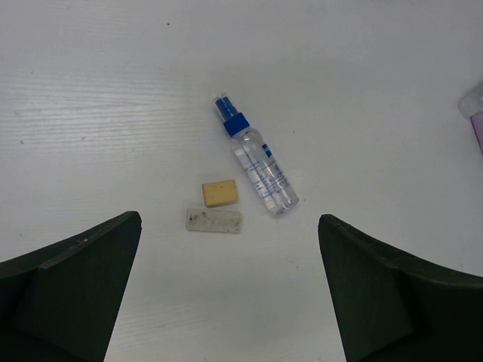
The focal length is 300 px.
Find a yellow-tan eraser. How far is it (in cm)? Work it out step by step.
Pixel: (219, 194)
Edge pixels: (204, 196), (236, 191)
Size in pixels = sqrt((236 - 204)^2 + (196 - 191)^2) = 32 px
Actual size ≈ 3.2 cm
Depth = focal length * actual size / size in pixels = 300 * 3.2 / 32 = 30.0 cm
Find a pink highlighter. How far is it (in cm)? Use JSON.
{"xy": [470, 105], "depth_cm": 38.2}
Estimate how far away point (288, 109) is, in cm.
32.2
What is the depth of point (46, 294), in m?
0.079
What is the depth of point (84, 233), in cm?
11.1
